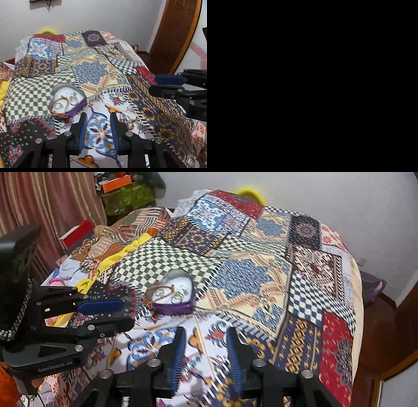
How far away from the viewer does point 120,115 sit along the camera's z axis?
21.6 centimetres

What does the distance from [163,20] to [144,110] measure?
219.9 cm

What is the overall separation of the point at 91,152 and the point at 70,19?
1.43 m

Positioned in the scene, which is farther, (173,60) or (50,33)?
(173,60)

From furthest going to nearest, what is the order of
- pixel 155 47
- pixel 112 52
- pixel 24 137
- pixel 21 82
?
1. pixel 155 47
2. pixel 112 52
3. pixel 21 82
4. pixel 24 137

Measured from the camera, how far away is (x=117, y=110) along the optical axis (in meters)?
0.23

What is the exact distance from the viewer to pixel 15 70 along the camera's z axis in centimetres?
34.0

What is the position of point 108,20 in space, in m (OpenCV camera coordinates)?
(0.096, -0.993, 1.313)

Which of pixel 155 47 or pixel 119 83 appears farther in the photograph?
pixel 155 47

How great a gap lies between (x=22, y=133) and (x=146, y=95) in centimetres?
39.2

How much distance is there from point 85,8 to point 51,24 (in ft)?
1.66

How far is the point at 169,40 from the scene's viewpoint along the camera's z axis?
1483 mm

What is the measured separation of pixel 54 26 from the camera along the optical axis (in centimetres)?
103.8

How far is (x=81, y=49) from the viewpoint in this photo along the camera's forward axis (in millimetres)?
571

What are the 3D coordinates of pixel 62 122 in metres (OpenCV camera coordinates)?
(-0.105, 0.096, 0.222)

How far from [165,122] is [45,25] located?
1486 millimetres

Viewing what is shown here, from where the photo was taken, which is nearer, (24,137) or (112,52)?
(24,137)

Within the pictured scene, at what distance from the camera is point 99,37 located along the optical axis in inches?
27.71

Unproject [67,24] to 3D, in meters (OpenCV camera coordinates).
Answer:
(-0.477, -0.828, 1.113)

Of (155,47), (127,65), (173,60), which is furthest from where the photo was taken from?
(155,47)

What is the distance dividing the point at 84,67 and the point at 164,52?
1935 millimetres

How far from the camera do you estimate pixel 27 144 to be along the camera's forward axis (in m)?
0.14

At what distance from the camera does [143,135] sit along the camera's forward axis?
17.7 cm
